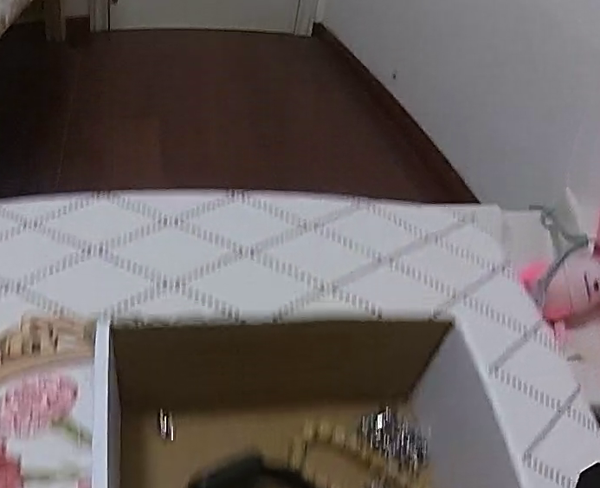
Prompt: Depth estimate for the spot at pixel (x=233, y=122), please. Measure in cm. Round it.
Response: 150

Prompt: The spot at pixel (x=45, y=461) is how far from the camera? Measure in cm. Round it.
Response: 23

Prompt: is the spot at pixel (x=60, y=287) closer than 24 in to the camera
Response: yes

